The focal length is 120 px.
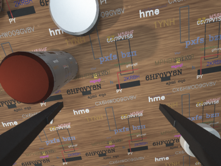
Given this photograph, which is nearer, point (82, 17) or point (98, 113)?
point (82, 17)

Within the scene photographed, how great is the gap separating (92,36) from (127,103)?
168mm

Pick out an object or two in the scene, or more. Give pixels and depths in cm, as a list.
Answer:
- can [36,74]: 13.7 cm

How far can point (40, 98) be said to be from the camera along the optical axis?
145 mm

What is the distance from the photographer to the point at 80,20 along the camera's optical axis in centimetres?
20.0

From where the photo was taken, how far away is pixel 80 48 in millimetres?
246

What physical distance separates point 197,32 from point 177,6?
0.065 meters

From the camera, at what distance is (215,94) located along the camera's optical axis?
0.276 metres

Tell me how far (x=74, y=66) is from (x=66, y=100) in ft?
0.309

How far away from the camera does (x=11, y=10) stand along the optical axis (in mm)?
227

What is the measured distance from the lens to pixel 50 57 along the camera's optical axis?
0.520ft

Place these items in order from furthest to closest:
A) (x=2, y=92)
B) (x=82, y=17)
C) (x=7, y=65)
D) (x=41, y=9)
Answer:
1. (x=2, y=92)
2. (x=41, y=9)
3. (x=82, y=17)
4. (x=7, y=65)

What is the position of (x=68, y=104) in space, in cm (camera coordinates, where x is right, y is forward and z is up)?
(-10.1, 28.0, -5.3)

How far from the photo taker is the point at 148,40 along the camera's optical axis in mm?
243

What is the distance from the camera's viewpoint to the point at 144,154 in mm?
321

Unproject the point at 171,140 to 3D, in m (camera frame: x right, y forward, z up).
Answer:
(0.162, 0.309, -0.151)

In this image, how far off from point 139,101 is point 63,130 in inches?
7.97

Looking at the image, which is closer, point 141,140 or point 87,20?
point 87,20
